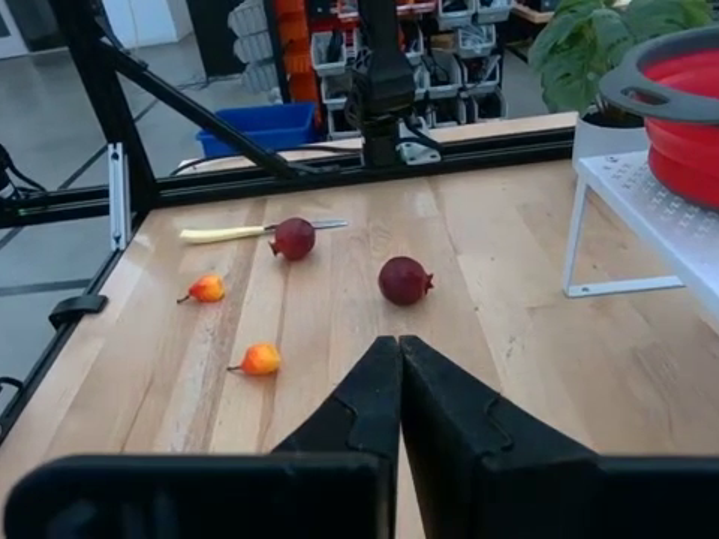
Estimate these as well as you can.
I need the width of the fruit located at (406,285). (Unit: inches) A rough figure will do.
2
What is the distance between the camera and the fruit located at (406,285)? (Unit: inches) A rough figure will do.
18
